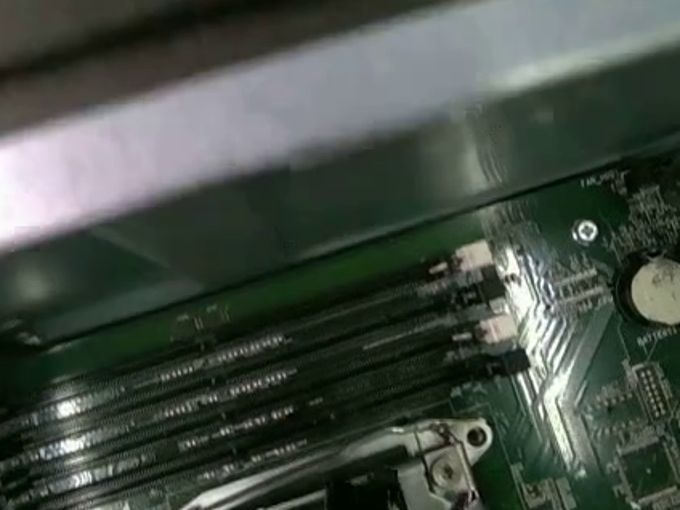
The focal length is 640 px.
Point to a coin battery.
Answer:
(656, 289)

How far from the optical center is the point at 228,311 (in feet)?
0.604

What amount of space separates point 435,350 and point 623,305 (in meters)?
0.059

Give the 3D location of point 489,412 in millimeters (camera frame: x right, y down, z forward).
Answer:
(44, 46, 187)

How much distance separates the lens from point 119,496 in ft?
0.580

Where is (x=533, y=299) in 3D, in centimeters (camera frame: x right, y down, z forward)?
(5.8, 1.3, 19.2)

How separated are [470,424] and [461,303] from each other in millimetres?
35

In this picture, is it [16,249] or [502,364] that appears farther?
[502,364]

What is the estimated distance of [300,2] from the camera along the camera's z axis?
4.1 centimetres

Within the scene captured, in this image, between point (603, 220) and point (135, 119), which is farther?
point (603, 220)

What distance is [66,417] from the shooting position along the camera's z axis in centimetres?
17.7

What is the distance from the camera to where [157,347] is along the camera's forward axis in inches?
7.17

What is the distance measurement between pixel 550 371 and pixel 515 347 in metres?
0.024

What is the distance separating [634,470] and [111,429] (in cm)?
15.3

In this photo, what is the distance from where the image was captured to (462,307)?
0.599 feet

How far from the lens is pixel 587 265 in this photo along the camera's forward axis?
0.195 m

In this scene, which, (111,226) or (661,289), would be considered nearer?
(111,226)

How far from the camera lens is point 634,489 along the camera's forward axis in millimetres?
187
